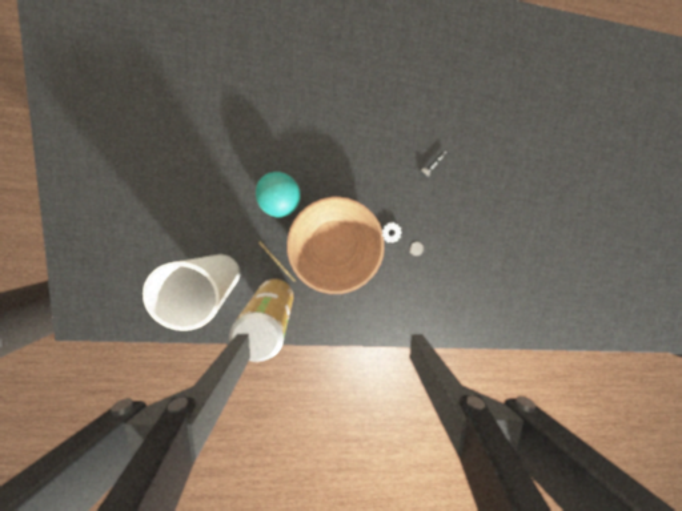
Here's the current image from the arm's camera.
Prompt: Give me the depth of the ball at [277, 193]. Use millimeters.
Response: 295

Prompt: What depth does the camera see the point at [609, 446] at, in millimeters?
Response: 1520

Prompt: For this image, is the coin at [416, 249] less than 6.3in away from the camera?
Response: No.

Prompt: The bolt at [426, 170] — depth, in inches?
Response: 13.9

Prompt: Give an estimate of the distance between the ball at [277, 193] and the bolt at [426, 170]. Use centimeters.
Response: 21.6

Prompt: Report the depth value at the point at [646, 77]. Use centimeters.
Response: 38.1

